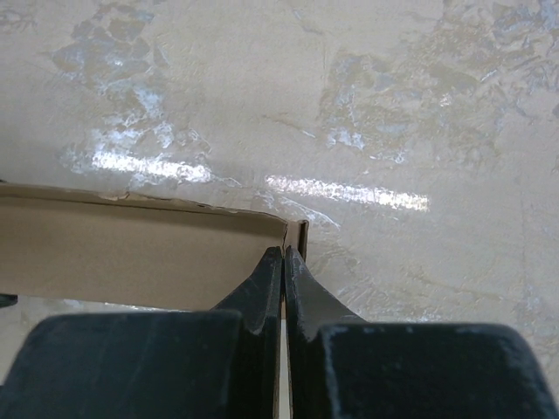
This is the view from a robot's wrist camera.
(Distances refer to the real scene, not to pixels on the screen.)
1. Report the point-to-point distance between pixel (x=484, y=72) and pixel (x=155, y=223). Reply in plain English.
Around 10.6 inches.
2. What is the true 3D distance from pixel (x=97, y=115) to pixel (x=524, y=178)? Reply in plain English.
approx 13.4 inches
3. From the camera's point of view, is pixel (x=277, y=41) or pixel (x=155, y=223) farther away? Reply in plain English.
Pixel (x=277, y=41) is more distant.
